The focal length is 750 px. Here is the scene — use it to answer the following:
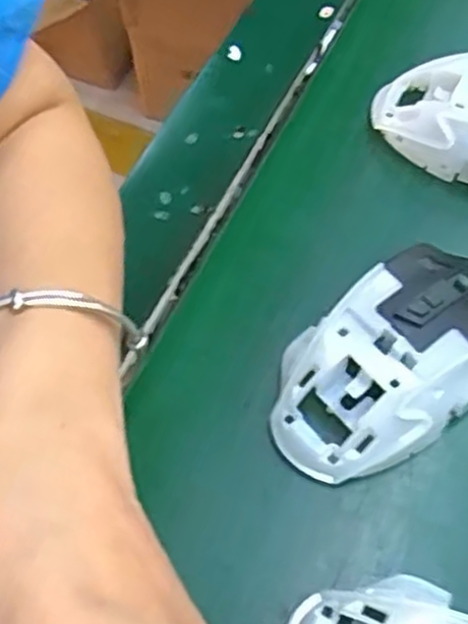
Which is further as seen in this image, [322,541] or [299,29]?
[299,29]

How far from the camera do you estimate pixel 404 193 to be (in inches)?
14.42

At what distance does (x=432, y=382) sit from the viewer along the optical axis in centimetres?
28.7

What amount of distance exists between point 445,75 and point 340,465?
0.657ft

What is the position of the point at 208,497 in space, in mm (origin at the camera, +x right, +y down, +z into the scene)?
(-10, 73, 306)

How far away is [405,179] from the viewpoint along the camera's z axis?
14.58 inches

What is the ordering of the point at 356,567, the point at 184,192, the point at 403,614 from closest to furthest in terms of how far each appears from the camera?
the point at 403,614
the point at 356,567
the point at 184,192

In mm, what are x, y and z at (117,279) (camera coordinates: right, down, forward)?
(-44, -13, 292)

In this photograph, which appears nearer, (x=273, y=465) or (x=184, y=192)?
(x=273, y=465)

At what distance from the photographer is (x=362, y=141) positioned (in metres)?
0.386

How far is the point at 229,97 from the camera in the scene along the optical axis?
15.60 inches

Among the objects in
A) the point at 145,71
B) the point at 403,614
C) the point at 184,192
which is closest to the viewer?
the point at 403,614

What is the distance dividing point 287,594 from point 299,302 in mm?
121

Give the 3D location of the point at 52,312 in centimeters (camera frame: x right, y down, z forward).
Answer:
(-5.6, 0.0, 24.0)

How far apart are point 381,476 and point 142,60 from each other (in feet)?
3.412

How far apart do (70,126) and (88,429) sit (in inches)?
6.38

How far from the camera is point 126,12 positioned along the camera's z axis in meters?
1.157

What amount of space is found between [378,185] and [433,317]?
104mm

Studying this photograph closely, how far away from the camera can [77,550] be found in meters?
0.177

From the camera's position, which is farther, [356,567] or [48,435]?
[356,567]

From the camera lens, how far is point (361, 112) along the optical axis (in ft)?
1.276

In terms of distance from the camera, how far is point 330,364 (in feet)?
0.969

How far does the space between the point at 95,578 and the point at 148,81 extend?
3.729ft
